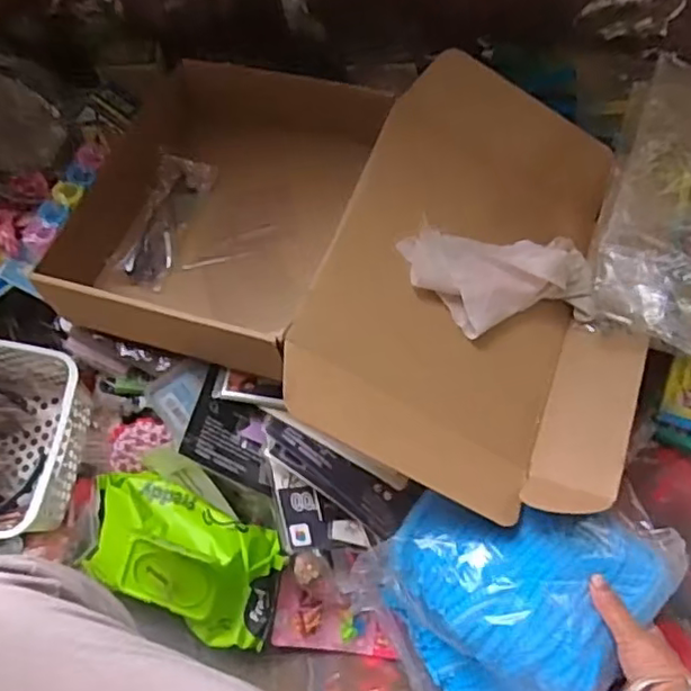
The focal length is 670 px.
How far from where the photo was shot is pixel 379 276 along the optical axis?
61.3cm

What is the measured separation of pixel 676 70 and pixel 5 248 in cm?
73.4

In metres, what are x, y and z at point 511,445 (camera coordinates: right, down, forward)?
(0.154, 0.093, 0.621)

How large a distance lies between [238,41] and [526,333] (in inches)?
22.01

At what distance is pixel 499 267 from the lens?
0.647 m

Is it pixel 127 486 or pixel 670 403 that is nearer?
pixel 127 486

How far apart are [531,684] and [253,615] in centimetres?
27.1

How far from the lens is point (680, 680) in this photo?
48.9 cm

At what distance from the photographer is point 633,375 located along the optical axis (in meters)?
0.651

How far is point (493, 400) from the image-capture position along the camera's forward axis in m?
0.632

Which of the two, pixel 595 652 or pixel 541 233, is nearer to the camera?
pixel 595 652

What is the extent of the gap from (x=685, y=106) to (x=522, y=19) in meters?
0.298

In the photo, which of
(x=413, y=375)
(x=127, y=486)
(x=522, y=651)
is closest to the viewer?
(x=522, y=651)

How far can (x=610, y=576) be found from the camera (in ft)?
1.881

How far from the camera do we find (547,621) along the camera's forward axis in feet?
1.793

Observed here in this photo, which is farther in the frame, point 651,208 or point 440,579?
point 651,208

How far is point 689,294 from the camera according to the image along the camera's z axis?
26.98 inches

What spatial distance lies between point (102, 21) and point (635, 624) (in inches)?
35.88

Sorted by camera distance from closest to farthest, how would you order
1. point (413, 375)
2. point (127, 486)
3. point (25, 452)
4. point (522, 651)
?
point (522, 651), point (413, 375), point (127, 486), point (25, 452)

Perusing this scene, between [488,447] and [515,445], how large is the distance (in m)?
0.030

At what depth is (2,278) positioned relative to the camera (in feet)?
2.296

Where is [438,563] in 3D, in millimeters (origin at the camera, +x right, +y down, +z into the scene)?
(81, 189, 580)

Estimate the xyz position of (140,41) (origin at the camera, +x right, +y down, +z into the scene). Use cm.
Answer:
(-27.1, -40.2, 88.0)
